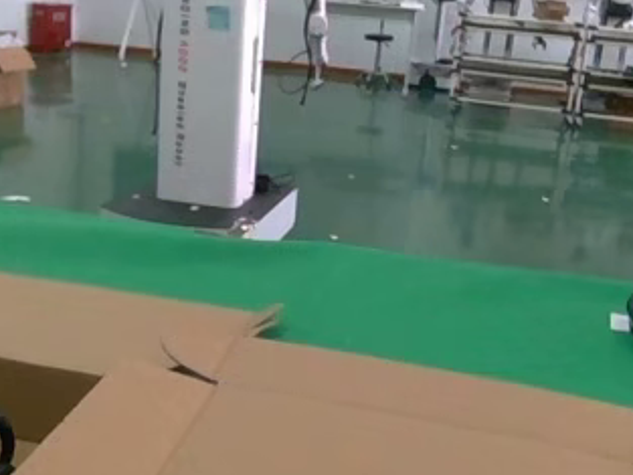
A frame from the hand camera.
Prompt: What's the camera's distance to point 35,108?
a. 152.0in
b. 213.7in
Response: b.

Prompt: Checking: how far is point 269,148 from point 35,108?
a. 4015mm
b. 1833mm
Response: b.

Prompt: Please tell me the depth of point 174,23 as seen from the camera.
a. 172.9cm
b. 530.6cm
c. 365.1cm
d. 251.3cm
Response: d.

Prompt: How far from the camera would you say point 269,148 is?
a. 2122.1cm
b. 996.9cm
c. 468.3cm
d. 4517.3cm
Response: c.

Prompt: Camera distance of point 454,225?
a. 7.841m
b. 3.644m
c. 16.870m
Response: b.

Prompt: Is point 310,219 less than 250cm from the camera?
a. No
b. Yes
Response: a.

